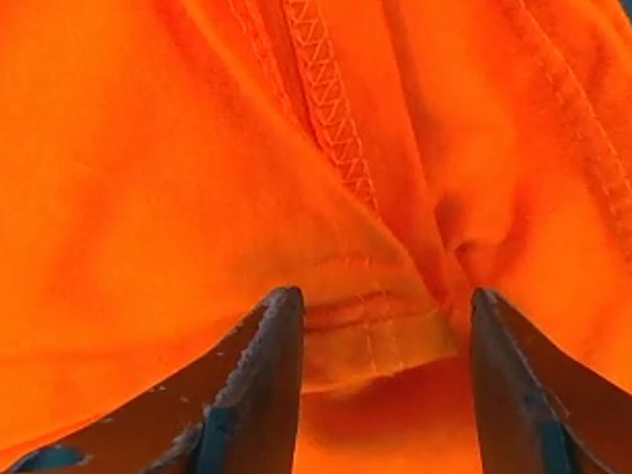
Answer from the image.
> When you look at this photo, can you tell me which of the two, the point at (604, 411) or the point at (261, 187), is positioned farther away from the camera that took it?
point at (261, 187)
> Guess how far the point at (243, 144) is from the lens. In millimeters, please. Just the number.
147
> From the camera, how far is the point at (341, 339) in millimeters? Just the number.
151
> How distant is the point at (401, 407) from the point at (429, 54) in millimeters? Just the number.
68
